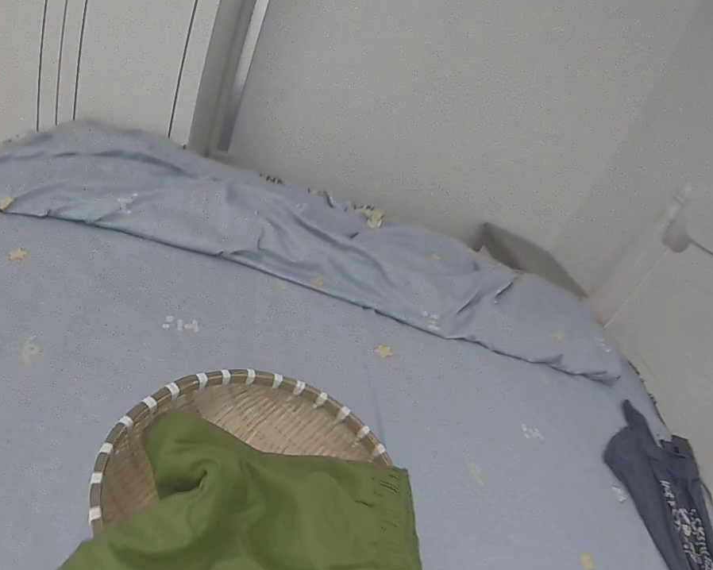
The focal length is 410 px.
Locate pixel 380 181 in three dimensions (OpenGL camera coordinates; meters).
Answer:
(0.105, 0.432, -1.785)

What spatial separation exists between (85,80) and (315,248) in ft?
2.74

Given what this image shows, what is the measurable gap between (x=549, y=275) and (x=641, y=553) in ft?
3.96

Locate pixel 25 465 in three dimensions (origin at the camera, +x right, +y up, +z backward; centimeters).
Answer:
(-30.7, -15.2, -27.8)

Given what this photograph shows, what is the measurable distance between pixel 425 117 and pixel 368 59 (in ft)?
1.01

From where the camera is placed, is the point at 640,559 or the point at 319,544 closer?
the point at 319,544

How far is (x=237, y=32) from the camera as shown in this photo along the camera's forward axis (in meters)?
1.41

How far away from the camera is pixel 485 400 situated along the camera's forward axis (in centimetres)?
70.3

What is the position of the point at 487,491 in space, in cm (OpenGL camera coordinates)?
(19.3, -27.2, -51.9)

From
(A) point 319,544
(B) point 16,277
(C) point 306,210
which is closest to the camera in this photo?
(A) point 319,544

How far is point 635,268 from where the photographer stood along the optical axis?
143.8 centimetres

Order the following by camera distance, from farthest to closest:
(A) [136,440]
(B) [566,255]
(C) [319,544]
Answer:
1. (B) [566,255]
2. (A) [136,440]
3. (C) [319,544]

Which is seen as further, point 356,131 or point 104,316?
point 356,131

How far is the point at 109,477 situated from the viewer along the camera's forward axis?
25.4cm

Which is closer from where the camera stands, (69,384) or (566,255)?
(69,384)

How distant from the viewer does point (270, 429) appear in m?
0.39

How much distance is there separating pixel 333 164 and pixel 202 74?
29.73 inches

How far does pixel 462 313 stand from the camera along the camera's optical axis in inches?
34.13

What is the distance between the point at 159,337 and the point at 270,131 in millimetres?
1315

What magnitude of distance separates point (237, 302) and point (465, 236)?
1501mm

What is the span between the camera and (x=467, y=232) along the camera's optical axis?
76.34 inches

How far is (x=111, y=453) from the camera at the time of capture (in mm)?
263

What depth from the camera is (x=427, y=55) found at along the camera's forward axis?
1.55 meters
